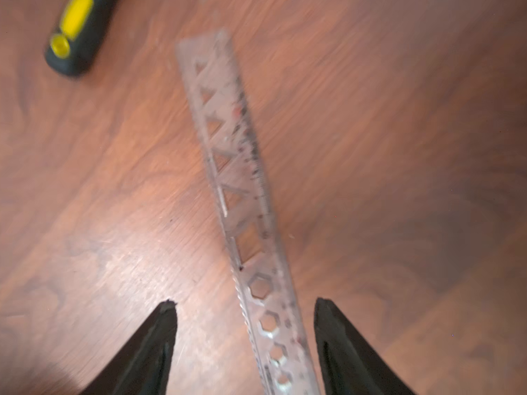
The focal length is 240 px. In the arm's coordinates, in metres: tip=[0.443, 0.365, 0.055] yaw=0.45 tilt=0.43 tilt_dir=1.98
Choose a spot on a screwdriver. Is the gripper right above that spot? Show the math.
Screwdriver: at (75, 41)
Spot straight below the gripper: (249, 275)
Error right in the picture: about -0.089 m
Error up in the picture: about 0.116 m
Picture right, in the arm's axes = (cos(yaw), sin(yaw)) = (cos(0.45), sin(0.45)) = (0.900, 0.435)
Picture up, in the arm's axes = (-sin(yaw), cos(yaw)) = (-0.435, 0.900)
Move = error right * picture right + error up * picture up = -0.089 * (0.900, 0.435) + 0.116 * (-0.435, 0.900) = (-0.131, 0.066) m
New position = tip + move = (0.443, 0.365) + (-0.131, 0.066) = (0.312, 0.431) m
Distance to move = sqrt((-0.131)^2 + 0.066^2) = 0.147 m
Lined up (within 0.02 m)? 0.147 >= 0.02, so no
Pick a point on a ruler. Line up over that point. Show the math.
Ruler: at (206, 57)
Spot straight below the gripper: (249, 275)
Error right in the picture: about -0.024 m
Error up in the picture: about 0.113 m
Picture right, in the arm's axes = (cos(yaw), sin(yaw)) = (cos(0.45), sin(0.45)) = (0.900, 0.435)
Picture up, in the arm's axes = (-sin(yaw), cos(yaw)) = (-0.435, 0.900)
Move = error right * picture right + error up * picture up = -0.024 * (0.900, 0.435) + 0.113 * (-0.435, 0.900) = (-0.071, 0.091) m
New position = tip + move = (0.443, 0.365) + (-0.071, 0.091) = (0.372, 0.456) m
Distance to move = sqrt((-0.071)^2 + 0.091^2) = 0.115 m
Lined up to begin with (within 0.02 m)? 0.115 >= 0.02, so no
